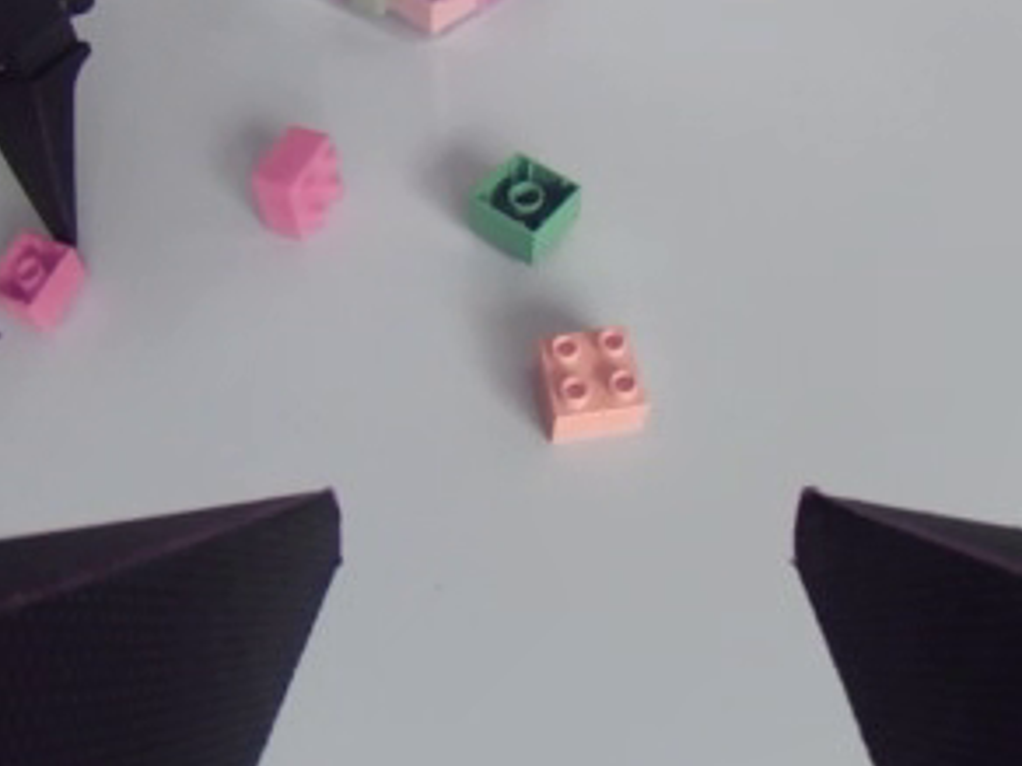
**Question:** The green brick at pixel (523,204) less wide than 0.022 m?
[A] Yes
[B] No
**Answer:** B

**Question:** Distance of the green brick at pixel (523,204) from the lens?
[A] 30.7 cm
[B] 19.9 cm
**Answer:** A

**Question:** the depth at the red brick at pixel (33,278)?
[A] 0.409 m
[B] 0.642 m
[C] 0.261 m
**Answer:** C

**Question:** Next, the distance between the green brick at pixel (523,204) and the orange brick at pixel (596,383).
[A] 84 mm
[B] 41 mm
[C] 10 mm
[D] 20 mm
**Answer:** A

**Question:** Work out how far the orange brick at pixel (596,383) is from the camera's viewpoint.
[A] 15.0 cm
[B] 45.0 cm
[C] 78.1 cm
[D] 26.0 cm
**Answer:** D

